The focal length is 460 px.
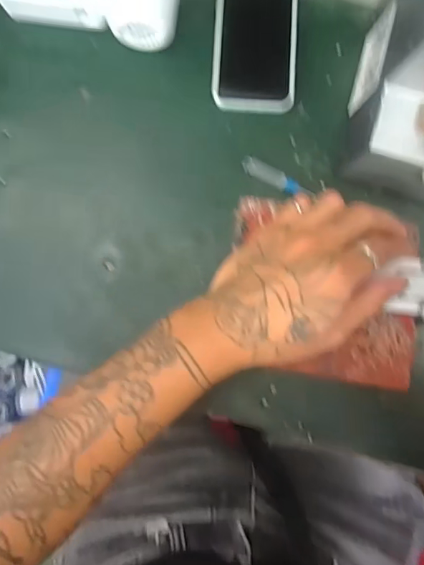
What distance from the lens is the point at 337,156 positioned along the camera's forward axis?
418mm

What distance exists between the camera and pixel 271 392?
1.334 feet

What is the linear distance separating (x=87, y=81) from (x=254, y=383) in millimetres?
312

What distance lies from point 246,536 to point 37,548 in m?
0.234

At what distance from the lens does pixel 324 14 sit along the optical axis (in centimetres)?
42.4

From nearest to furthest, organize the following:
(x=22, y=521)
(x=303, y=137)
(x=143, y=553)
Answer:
(x=22, y=521) < (x=303, y=137) < (x=143, y=553)

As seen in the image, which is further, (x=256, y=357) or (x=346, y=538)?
(x=346, y=538)

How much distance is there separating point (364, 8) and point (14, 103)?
0.346 metres

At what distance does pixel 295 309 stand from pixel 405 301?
0.101m

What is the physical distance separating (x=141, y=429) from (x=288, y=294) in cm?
13.1

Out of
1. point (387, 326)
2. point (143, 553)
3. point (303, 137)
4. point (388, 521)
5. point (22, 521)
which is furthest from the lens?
point (388, 521)

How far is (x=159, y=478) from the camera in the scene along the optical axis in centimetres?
53.6

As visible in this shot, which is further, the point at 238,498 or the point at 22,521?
the point at 238,498

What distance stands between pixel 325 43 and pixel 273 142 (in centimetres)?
11.6

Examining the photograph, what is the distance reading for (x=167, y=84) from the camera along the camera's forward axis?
0.412m

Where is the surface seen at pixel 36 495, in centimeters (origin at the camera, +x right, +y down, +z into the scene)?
(-11.2, 13.3, 30.9)

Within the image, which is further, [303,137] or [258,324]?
[303,137]

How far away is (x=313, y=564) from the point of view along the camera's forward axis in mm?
460

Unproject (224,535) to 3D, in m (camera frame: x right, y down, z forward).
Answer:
(0.010, 0.239, 0.489)

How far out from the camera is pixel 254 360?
0.321 meters

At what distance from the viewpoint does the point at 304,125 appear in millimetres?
420

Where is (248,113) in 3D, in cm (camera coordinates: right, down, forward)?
(3.4, -15.9, 41.4)

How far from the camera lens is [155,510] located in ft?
1.664
